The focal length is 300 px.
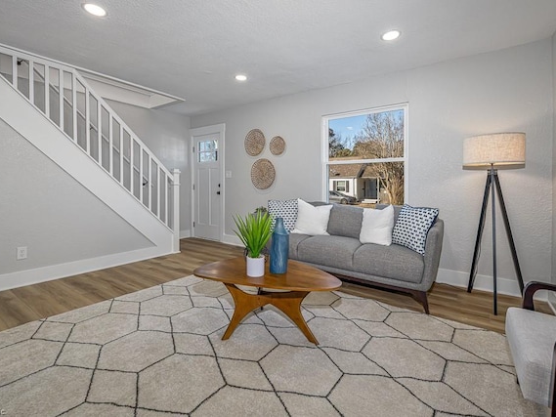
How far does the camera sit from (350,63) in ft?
10.9

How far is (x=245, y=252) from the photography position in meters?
2.23

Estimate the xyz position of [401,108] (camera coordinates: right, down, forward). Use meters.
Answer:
(1.48, -1.20, 3.59)

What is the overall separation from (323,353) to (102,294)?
87.4 inches

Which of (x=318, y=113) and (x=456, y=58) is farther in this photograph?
(x=318, y=113)

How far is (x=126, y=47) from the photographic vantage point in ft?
9.83

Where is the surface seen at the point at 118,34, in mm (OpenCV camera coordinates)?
(-1444, -1579, 2753)

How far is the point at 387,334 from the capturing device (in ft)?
7.06

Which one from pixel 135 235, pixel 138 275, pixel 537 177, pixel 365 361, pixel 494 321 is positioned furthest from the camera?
pixel 135 235

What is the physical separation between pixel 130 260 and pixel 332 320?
2.97 meters

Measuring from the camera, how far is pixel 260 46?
2.95 meters

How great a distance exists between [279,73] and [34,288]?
354cm

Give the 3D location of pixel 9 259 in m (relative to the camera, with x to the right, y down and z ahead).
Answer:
(-2.71, 0.51, 3.08)

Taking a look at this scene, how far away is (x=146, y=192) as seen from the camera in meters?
5.19

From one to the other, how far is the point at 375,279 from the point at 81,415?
2.30m

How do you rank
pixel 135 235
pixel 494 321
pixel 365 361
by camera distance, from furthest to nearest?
pixel 135 235
pixel 494 321
pixel 365 361

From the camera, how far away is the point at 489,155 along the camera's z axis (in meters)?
2.54

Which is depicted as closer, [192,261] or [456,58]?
[456,58]

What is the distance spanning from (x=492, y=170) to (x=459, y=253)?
97 centimetres

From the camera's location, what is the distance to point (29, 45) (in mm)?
3004

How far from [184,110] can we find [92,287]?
11.7 feet

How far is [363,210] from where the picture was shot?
3.46 meters

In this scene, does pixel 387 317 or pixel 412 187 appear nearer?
pixel 387 317
